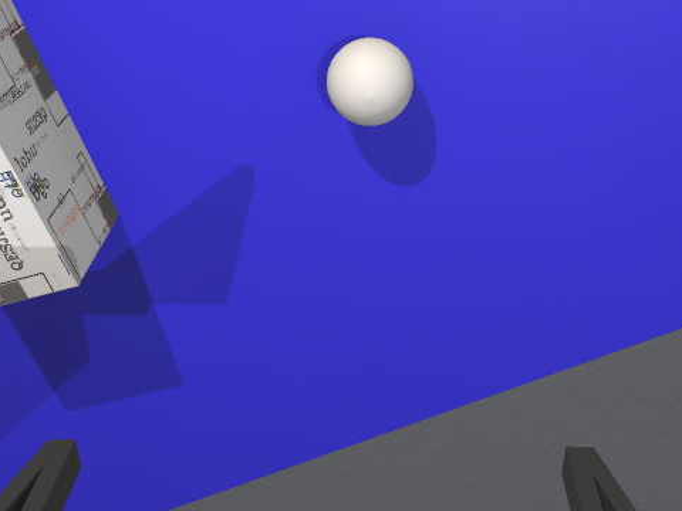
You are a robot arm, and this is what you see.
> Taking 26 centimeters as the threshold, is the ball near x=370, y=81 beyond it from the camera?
Yes.
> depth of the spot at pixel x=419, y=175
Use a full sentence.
The spot at pixel x=419, y=175 is at a depth of 43.4 centimeters.
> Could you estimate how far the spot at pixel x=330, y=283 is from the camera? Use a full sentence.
The spot at pixel x=330, y=283 sits 47.1 centimeters from the camera.
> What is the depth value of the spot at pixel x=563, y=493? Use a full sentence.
The spot at pixel x=563, y=493 lies at roughly 184.5 centimeters from the camera.
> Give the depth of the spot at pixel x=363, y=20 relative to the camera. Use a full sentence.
The distance from the camera to the spot at pixel x=363, y=20 is 39.5 centimeters.
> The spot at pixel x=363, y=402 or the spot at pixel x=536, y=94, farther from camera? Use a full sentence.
Comparing the spot at pixel x=363, y=402 with the spot at pixel x=536, y=94, the object at greater depth is the spot at pixel x=363, y=402.
